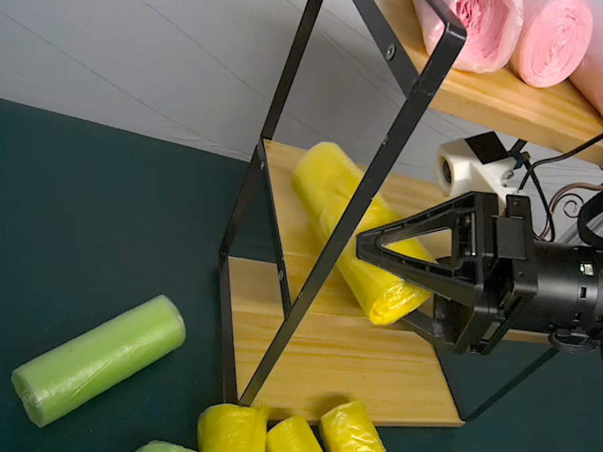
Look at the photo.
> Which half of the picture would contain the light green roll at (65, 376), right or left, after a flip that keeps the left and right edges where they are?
Left
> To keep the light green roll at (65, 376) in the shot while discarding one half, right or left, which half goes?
Right
